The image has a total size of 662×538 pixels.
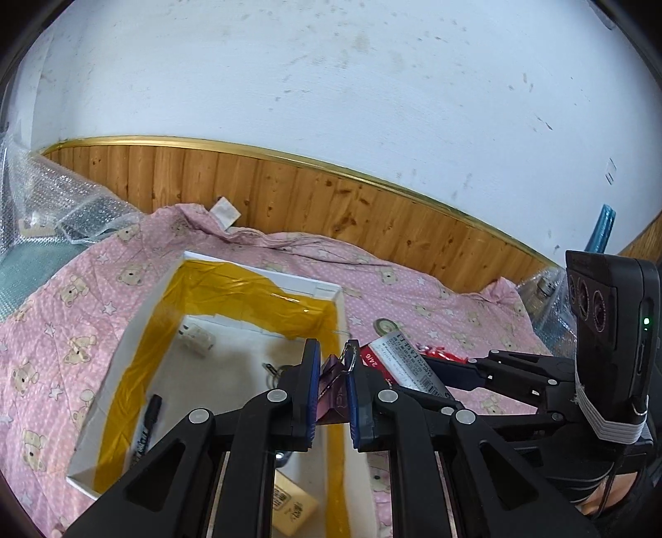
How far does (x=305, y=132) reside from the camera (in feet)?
1.547

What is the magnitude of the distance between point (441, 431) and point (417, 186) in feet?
1.888

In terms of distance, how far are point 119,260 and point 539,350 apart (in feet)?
3.535

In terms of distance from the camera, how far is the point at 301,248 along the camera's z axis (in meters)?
0.587

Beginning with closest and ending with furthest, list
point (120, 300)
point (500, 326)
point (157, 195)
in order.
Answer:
1. point (120, 300)
2. point (157, 195)
3. point (500, 326)

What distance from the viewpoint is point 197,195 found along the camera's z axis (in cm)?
52.5

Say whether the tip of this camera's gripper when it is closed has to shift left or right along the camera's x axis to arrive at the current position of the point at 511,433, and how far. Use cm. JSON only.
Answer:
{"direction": "right", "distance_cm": 8.3}

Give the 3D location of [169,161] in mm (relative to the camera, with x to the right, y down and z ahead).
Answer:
(-384, -283, 468)

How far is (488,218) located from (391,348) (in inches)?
24.50

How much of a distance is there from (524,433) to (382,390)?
3.09 inches

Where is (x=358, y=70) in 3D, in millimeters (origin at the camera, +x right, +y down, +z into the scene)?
(59, -436, 392)

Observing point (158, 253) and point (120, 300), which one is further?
point (158, 253)

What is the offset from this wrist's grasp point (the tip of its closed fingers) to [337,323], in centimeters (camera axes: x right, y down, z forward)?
(0.9, 1.7, 17.8)

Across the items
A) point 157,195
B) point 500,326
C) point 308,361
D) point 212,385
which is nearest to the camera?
point 308,361

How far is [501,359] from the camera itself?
151 mm

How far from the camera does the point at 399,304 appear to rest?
553 millimetres

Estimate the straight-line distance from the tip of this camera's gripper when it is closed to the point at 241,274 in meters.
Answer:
0.231

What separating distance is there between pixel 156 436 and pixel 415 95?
72.9 cm

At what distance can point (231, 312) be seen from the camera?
362 millimetres

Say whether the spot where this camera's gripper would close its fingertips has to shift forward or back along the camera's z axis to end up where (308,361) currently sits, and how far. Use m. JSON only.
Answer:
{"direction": "back", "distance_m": 0.030}

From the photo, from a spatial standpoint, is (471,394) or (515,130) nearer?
(471,394)

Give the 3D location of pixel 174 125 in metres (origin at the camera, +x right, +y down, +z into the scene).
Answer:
(-0.364, -0.360, 0.426)

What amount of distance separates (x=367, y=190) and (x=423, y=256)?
0.236m

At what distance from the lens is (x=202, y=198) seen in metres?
0.530

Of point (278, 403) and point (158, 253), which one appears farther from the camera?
point (158, 253)

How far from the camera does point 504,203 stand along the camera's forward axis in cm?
56.0

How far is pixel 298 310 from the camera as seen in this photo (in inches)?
14.36
